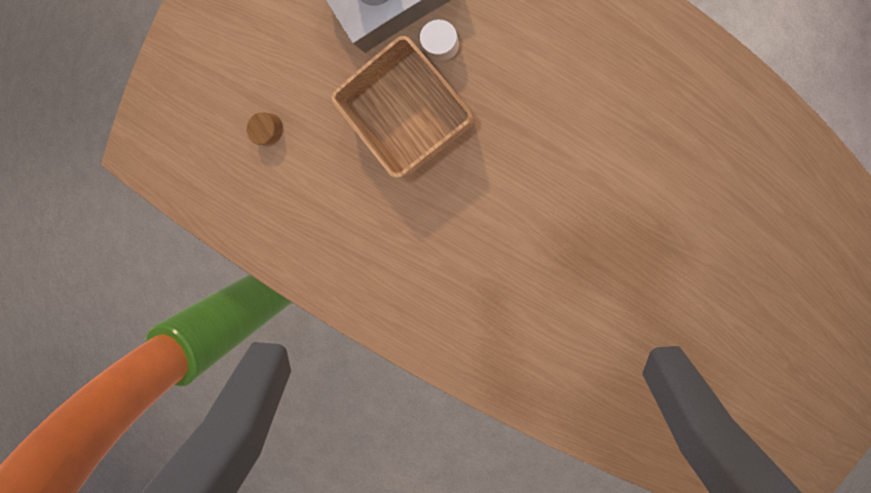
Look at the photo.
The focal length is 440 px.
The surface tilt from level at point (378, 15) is 0 degrees.
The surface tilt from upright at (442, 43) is 90 degrees.
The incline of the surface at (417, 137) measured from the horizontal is 0 degrees.
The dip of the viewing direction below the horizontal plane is 76 degrees.
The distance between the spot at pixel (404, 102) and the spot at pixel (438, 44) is 6.8 cm.
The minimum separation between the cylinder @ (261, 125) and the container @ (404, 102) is 7.7 cm.
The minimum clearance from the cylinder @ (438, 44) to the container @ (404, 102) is 0.5 cm.
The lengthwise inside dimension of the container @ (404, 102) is 9.2 cm.
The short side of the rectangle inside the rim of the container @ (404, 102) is 8.2 cm.
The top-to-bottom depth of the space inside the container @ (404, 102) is 5.0 cm.
